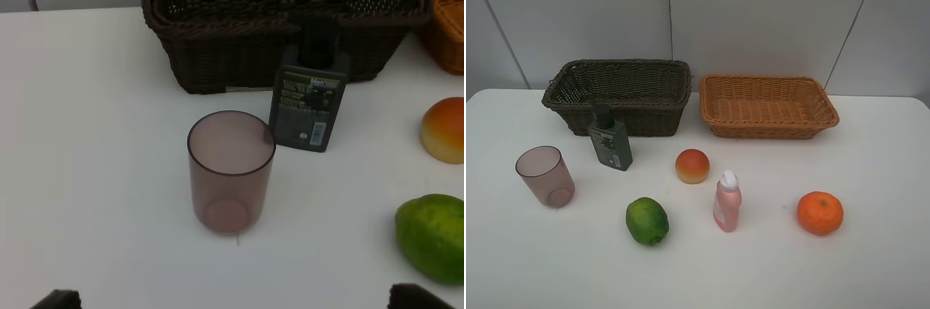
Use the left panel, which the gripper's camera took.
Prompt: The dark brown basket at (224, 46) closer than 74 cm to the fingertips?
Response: Yes

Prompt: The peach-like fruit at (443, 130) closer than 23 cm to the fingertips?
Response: No

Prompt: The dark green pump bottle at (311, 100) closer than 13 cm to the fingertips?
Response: No

